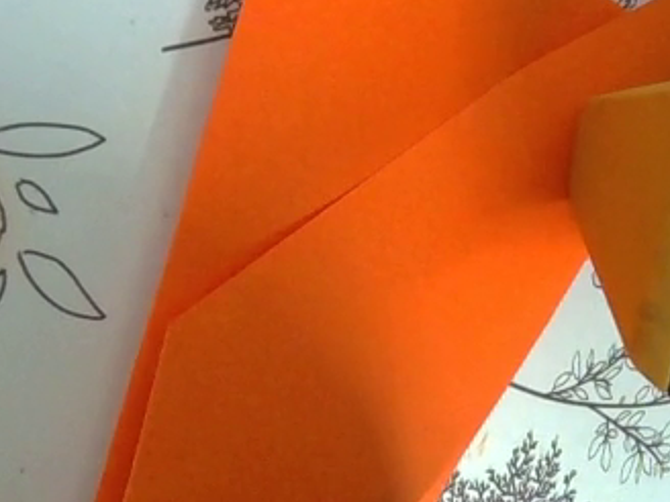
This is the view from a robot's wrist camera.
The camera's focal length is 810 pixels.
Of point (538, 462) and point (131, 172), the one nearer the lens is point (131, 172).
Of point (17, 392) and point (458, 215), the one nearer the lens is point (17, 392).
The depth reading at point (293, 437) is 9.7 cm.
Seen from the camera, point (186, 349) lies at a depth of 9.0 cm.
